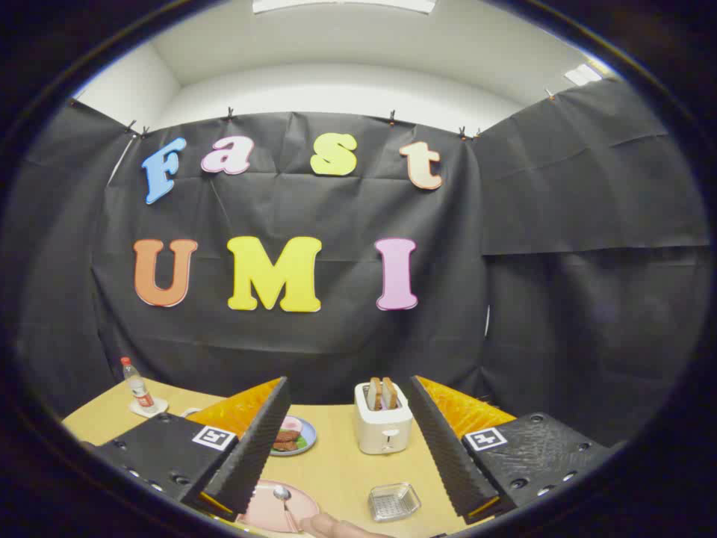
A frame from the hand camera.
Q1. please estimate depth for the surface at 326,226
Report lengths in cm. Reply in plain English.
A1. The surface at 326,226 sits 87.5 cm from the camera.

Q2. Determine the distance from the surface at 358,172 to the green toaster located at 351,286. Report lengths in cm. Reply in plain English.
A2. I can't tell, because I don't see any green toaster.

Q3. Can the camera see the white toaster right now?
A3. yes

